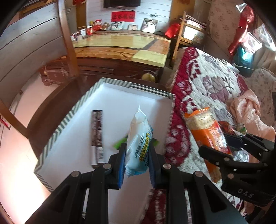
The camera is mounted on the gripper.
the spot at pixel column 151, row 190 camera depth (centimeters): 14
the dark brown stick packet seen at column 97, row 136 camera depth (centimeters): 21
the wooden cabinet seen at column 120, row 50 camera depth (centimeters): 53
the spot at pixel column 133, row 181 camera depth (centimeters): 17
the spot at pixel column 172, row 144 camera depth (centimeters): 24
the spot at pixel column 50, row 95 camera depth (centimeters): 30
